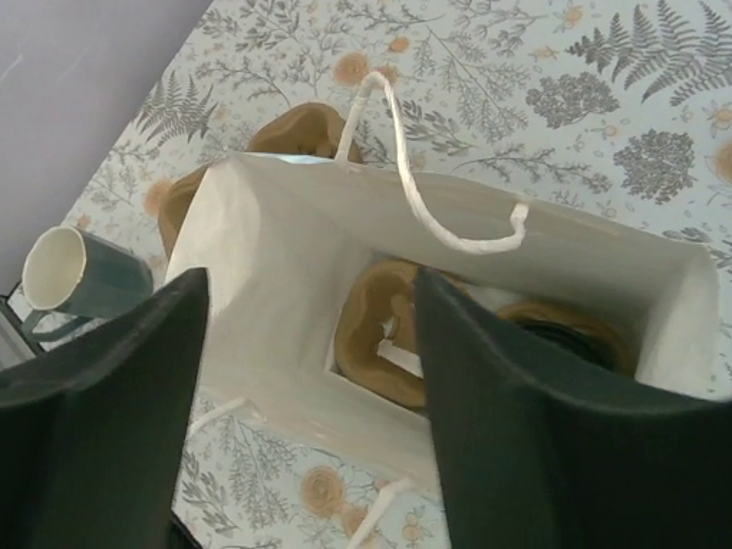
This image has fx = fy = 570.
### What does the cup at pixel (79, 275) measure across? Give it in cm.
7.8 cm

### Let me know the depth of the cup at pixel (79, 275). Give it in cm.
56.6 cm

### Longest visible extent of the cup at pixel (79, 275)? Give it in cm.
12.7 cm

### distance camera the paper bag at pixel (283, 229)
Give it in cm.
33.9 cm

